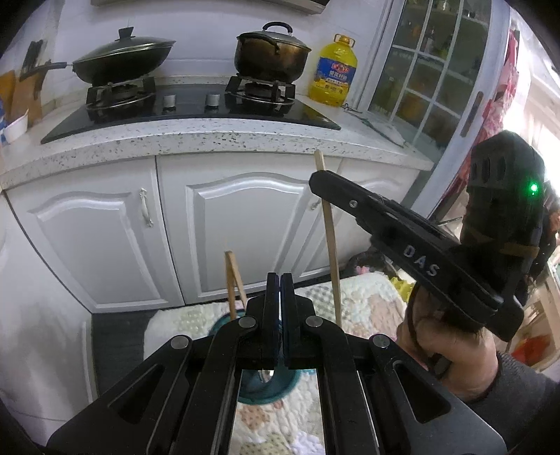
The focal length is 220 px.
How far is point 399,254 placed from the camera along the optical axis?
8.6 cm

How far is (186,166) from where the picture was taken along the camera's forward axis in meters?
0.392

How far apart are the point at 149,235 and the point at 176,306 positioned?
0.439 meters

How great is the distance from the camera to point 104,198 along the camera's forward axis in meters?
0.352

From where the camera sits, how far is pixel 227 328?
7.4cm

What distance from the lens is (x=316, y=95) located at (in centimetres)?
81.9

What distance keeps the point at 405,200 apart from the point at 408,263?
0.923 metres

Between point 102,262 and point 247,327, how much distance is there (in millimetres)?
631

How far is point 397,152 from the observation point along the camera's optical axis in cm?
55.7

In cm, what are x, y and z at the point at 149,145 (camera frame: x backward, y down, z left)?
(-30.7, -14.4, 22.1)

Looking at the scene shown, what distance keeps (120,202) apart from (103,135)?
6.19 inches

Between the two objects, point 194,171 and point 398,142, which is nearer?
point 194,171

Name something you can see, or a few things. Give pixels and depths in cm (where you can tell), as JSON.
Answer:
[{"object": "yellow oil bottle", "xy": [334, 74], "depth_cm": 71.0}, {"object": "wok", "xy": [123, 61]}, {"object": "pot", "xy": [270, 53], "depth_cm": 43.5}, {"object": "long chopstick", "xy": [331, 242]}, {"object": "teal cup", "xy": [270, 389], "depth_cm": 21.7}, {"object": "speckled counter", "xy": [210, 140], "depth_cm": 35.1}]

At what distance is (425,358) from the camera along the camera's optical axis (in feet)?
0.369

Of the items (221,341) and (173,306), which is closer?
(221,341)

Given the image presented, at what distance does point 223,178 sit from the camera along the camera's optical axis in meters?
0.451

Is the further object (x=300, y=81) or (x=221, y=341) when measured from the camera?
(x=300, y=81)

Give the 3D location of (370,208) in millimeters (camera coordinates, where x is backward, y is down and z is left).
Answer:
(-113, -11, -52)
